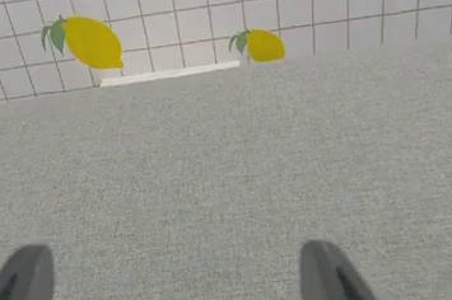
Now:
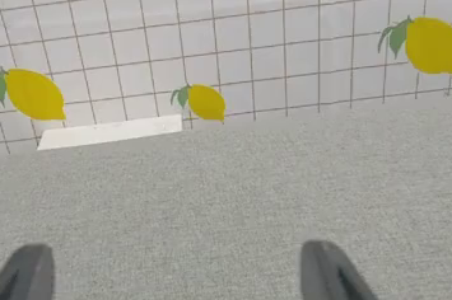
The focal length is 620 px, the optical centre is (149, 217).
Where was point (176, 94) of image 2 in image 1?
[234, 40]
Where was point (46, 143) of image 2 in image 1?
[104, 89]
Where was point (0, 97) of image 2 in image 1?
[59, 45]
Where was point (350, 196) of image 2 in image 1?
[435, 116]
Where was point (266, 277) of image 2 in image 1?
[352, 192]
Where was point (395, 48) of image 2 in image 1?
out of view
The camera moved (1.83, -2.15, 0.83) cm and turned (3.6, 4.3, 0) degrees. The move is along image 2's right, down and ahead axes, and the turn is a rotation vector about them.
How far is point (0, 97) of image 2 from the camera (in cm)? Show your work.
Same point in image 1: (59, 45)
Lens distortion: small
Without the rotation = (59, 45) rotated by (-3.6, -4.3, 0) degrees = (13, 84)
Parallax in x = 13 - 0 = 13 px
Pixels from centre = 13 - 149 = -136 px
Depth = (focal length * move right - pixels from centre * move ahead) / parallax = (620 * 1.83 - (-136) * 0.83) / 13 = (1134.6 - (-112.88)) / 13 = 1247.48 / 13 = 96.0 cm
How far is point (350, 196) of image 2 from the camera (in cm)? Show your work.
Same point in image 1: (435, 116)
Lens distortion: small
Without the rotation = (435, 116) rotated by (-3.6, -4.3, 0) degrees = (378, 158)
Parallax in y = 158 - 196 = -38 px
Pixels from centre = 158 - 217 = -59 px
Depth = (focal length * move down - pixels from centre * move ahead) / parallax = (620 * (-2.15) - (-59) * 0.83) / (-38) = (-1333 - (-48.97)) / (-38) = -1284.03 / (-38) = 33.8 cm
